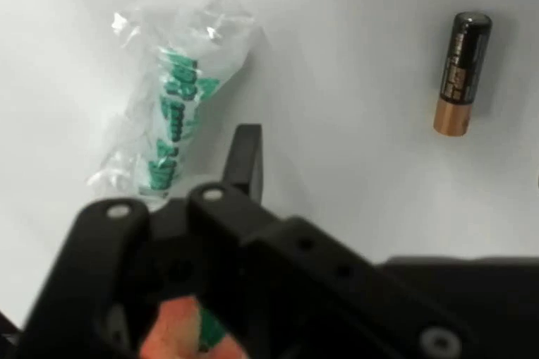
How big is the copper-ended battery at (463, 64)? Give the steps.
Actual span ≈ 5.0 cm
Opposite edges: (447, 135), (475, 13)
Span in the image = √((475 - 447)² + (135 - 13)²) = 125 px
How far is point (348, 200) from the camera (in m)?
0.237
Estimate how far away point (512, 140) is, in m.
0.226
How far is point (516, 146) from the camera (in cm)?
22.8
